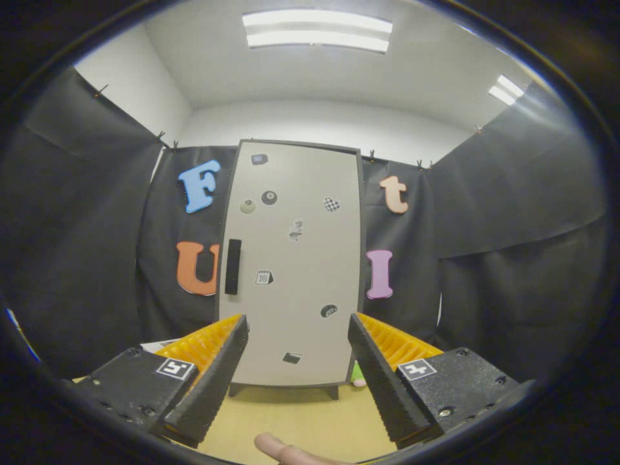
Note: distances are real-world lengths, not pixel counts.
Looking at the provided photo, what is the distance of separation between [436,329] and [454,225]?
0.720 meters

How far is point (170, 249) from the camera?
3.163 feet

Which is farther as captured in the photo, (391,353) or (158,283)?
(158,283)

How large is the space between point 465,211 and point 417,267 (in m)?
0.451

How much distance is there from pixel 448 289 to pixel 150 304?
1721 mm

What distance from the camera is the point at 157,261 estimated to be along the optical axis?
0.929 metres

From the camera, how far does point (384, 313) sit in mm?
1026

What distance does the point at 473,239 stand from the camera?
77.1 centimetres

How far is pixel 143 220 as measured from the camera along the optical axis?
3.122 feet

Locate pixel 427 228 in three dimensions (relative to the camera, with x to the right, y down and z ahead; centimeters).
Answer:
(70.4, -3.0, 110.4)

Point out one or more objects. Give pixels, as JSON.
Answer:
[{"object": "light wooden tabletop", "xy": [289, 419]}, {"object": "tall pale shoe cabinet", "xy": [296, 258]}, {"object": "black vertical handle", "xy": [232, 267]}]

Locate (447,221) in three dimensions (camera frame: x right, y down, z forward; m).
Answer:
(0.779, -0.074, 0.981)

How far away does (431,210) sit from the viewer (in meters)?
1.125

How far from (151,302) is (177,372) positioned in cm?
125.4

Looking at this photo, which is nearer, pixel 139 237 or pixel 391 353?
pixel 391 353

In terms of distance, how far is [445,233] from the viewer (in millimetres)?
1001

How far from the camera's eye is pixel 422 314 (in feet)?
3.267
